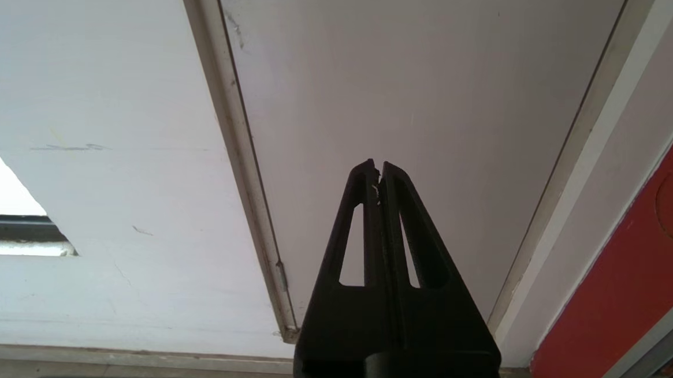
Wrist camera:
If I'm looking through this camera, how far away is point (12, 374)?

1217 mm.

If I'm looking through this camera, how far away is the plain white panel at (424, 82)?

535 mm.

If I'm looking through this camera, how far away is point (173, 360)?

1152 mm.

If I'm looking through this camera, how far away is point (80, 116)?

591 mm.

If I'm looking through this camera, how far away is point (207, 270)?

837 mm.

